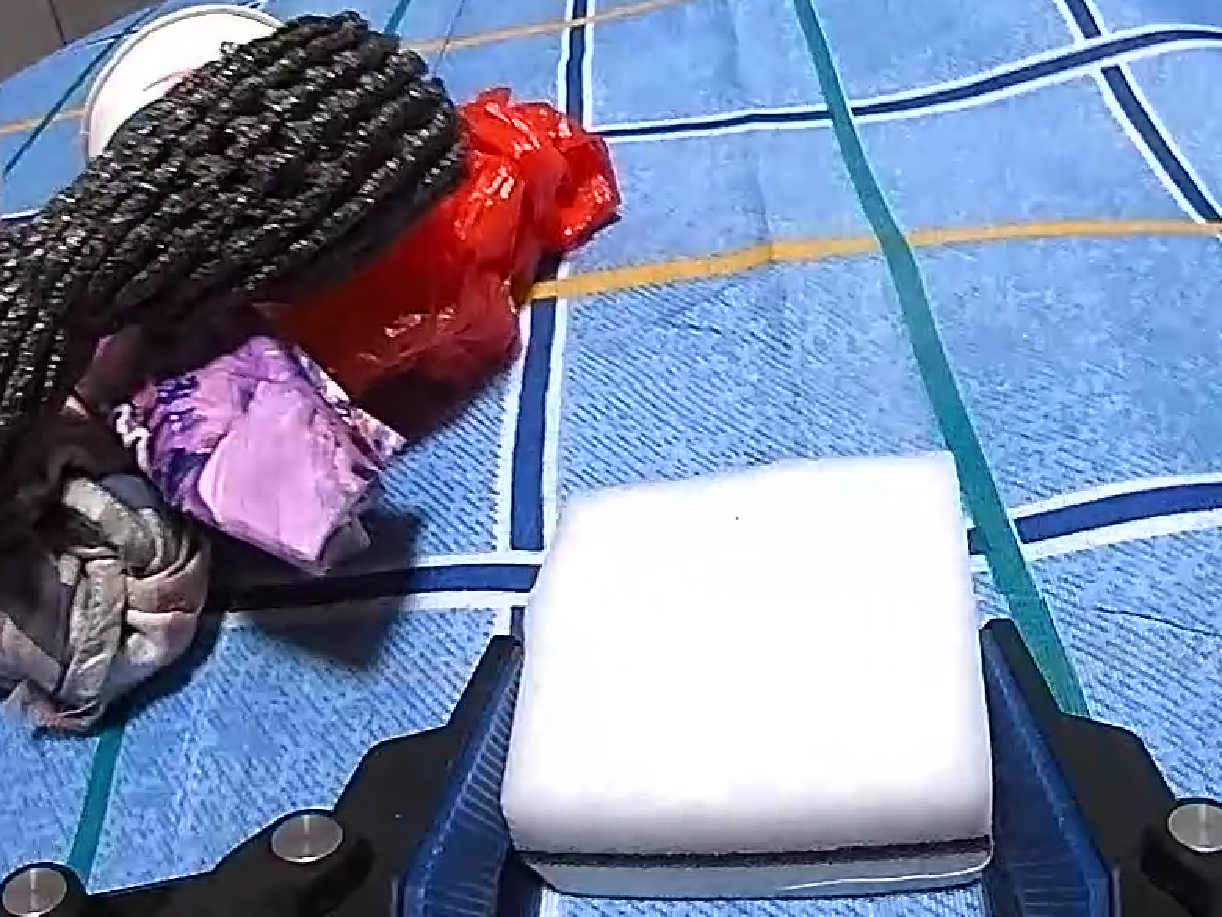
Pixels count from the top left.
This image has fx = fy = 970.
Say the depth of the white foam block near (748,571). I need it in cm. The white foam block near (748,571) sits about 11.9 cm away.
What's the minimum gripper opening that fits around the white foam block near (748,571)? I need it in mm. About 54 mm.
